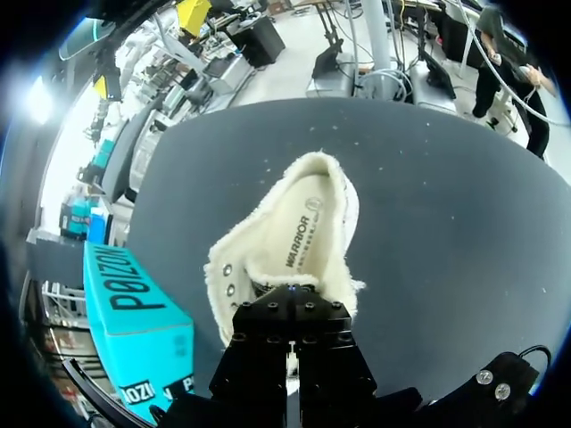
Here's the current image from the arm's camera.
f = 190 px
Of the point at <268, 92> and the point at <175, 334>, which sits deeper in the scene?
Answer:
It's the point at <268, 92>.
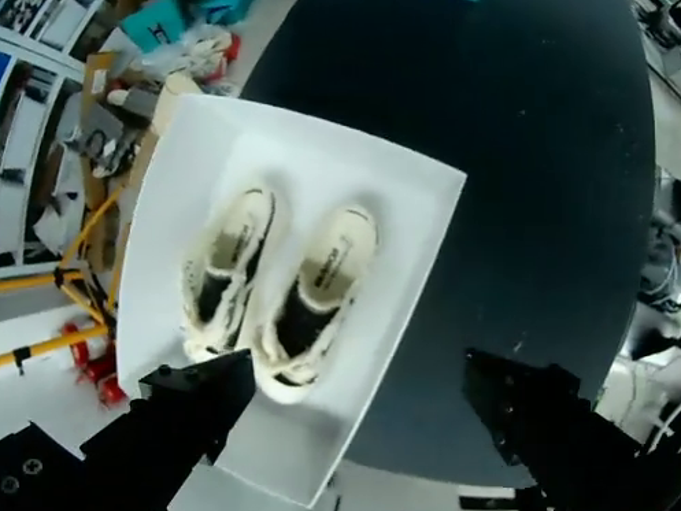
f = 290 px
Of the point at <203, 62> and the point at <380, 202>, which sits deeper in the scene?
Answer:
It's the point at <203, 62>.
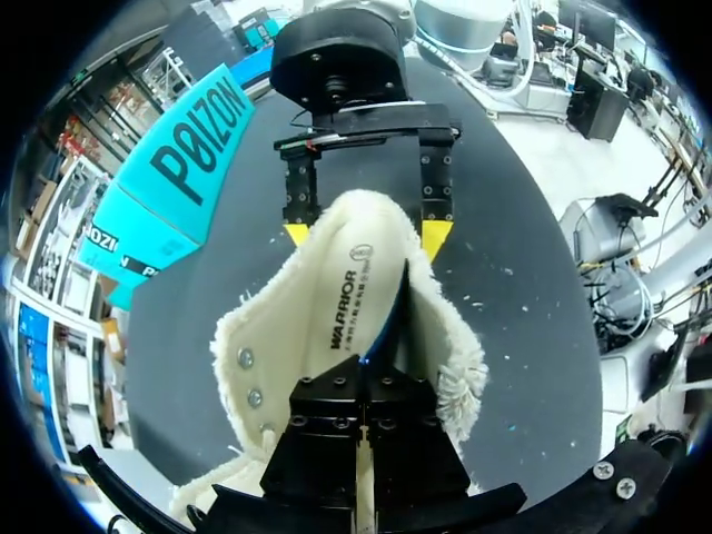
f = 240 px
Of the point at <447, 165> and the point at <243, 107>, which sits deeper in the scene?
Answer:
It's the point at <243, 107>.
